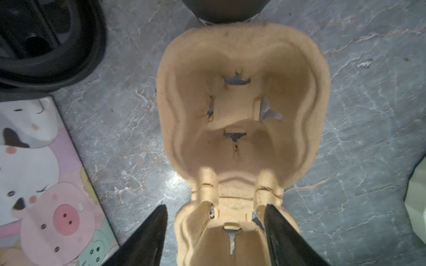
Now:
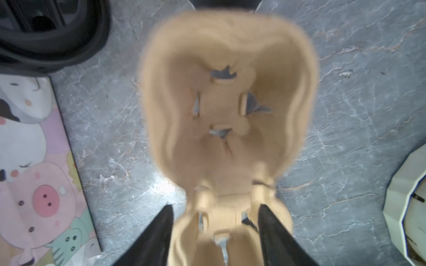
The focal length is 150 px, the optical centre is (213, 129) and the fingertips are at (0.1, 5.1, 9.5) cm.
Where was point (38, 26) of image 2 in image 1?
[33, 48]
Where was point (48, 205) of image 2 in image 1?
[69, 223]
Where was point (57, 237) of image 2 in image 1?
[81, 252]
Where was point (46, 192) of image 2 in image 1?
[66, 211]
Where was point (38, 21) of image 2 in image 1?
[32, 43]
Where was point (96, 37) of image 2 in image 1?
[93, 51]
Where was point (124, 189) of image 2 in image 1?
[140, 199]
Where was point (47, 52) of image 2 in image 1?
[46, 73]
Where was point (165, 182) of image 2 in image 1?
[179, 189]
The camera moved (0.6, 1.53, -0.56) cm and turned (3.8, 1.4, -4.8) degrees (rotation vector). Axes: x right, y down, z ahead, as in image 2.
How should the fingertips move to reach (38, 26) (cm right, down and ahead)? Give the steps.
Match in image 1: (33, 48)
Lens distortion: small, but non-square pixels can throw off triangulation
Depth: about 10.9 cm
Right of the camera: about -12.8 cm
Down from the camera: about -7.0 cm
Offset = (right, down, depth) - fingertips = (-12.8, -7.0, 10.9) - (0.1, 5.1, 9.5) = (-12.9, -12.1, 1.4) cm
If I closed now, would that point be between the fingertips? no
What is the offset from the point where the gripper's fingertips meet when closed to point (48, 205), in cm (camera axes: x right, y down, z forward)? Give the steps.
Match in image 1: (69, 223)
Lens distortion: small
Corrected for the turn = (69, 223) rotated by (-3.8, -1.4, 4.8) degrees = (47, 226)
Parallax in y = 226 - 205 = 21 px
Pixels from centre = 226 - 129 = 97 px
Depth = (focal length * move down - pixels from centre * move ahead) / parallax = (150 * 1.53 - 97 * (-0.56)) / 21 = (229.5 - (-54.32)) / 21 = 283.82 / 21 = 13.5 cm
Right of the camera: about -15.0 cm
Down from the camera: about 6.4 cm
Offset = (right, down, depth) - fingertips = (-15.0, 6.4, 13.5) - (0.1, 5.1, 9.5) = (-15.1, 1.3, 4.0) cm
If I closed now, would that point be between the fingertips? no
